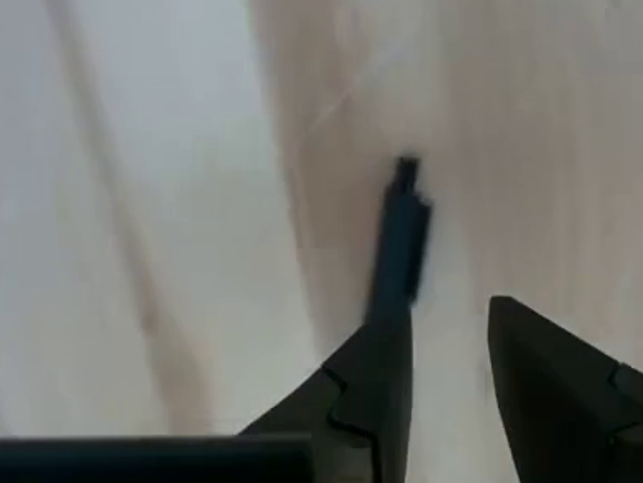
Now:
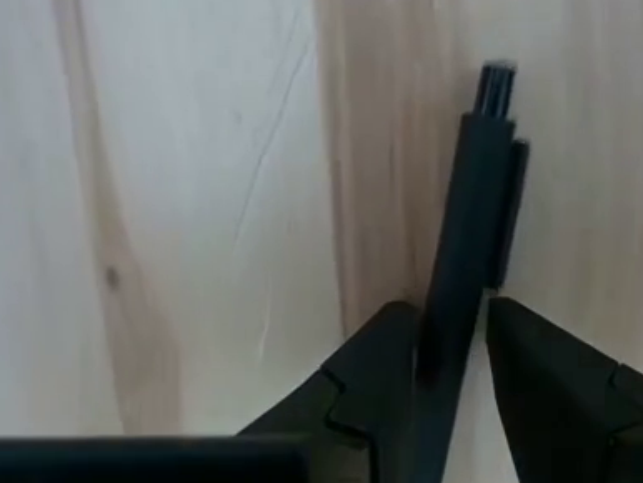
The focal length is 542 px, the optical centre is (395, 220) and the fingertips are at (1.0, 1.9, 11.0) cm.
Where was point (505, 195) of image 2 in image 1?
[415, 236]
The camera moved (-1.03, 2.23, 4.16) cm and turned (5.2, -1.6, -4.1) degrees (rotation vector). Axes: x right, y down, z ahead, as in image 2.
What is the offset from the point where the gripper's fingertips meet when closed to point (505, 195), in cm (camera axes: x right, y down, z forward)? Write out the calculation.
Match in image 1: (415, 236)
Lens distortion: small
Corrected for the turn = (415, 236) rotated by (-5.2, 1.6, 4.1) degrees = (427, 287)
Disparity in y = 287 - 195 = 92 px
Pixels from centre = 287 - 220 = 67 px
Depth = (focal length * move down - pixels from centre * move ahead) / disparity = (542 * 2.23 - 67 * 4.16) / 92 = (1208.66 - 278.72) / 92 = 929.94 / 92 = 10.1 cm
Right of the camera = (x - centre x) * depth / focal length = (505 - 395) * 10.1 / 542 = 2.0 cm
Down from the camera = (y - centre y) * depth / focal length = (195 - 220) * 10.1 / 542 = -0.5 cm
Offset = (right, down, depth) - fingertips = (2.0, -0.5, 10.1) - (1.0, 1.9, 11.0) = (1.0, -2.4, -0.9) cm
Between the fingers? no
